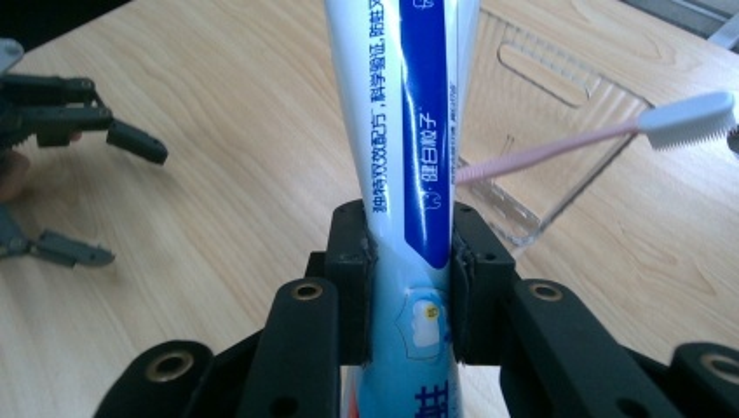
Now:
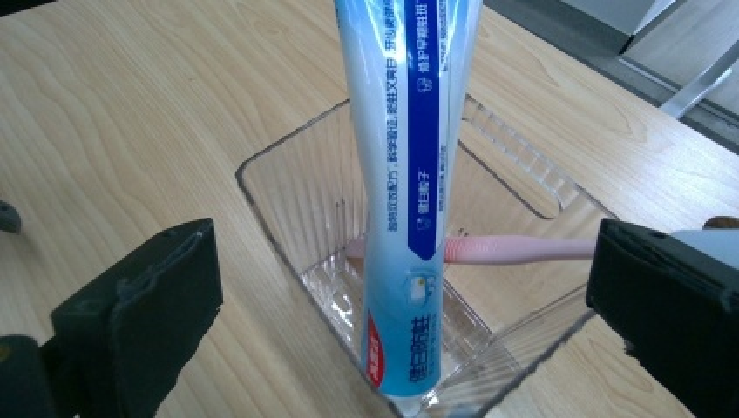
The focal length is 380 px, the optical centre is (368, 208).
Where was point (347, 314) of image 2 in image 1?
hidden
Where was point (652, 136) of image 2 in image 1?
[682, 58]
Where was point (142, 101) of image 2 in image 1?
[227, 73]
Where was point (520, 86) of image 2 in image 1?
[552, 26]
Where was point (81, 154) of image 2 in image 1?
[188, 119]
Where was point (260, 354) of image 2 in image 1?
hidden
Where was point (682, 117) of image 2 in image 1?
[733, 47]
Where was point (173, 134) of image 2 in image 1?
[257, 97]
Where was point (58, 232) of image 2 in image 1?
[186, 178]
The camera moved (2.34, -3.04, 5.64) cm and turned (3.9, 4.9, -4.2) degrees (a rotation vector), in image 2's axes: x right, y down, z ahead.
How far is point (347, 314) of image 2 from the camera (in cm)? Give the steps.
Same point in image 1: hidden, so can't triangulate
Depth by eye ~ 21.6 cm
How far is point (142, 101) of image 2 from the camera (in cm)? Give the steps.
Same point in image 1: (227, 73)
Lens distortion: small
Without the rotation = (227, 73) rotated by (-3.9, -4.9, 4.2) degrees = (202, 86)
Shift in x = 202 - 142 = 60 px
Pixels from centre = 202 - 368 = -166 px
Depth = (focal length * move right - pixels from centre * move ahead) / shift = (380 * 2.34 - (-166) * 5.64) / 60 = (889.2 - (-936.24)) / 60 = 1825.44 / 60 = 30.4 cm
